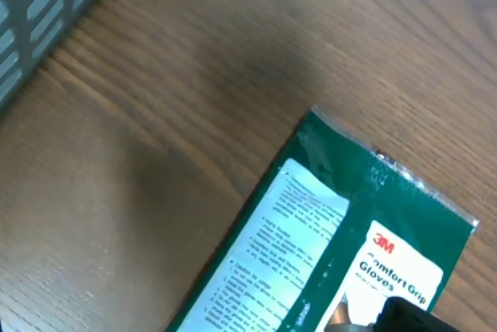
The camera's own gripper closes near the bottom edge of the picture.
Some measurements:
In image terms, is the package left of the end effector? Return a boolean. False
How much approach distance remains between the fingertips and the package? 161 mm.
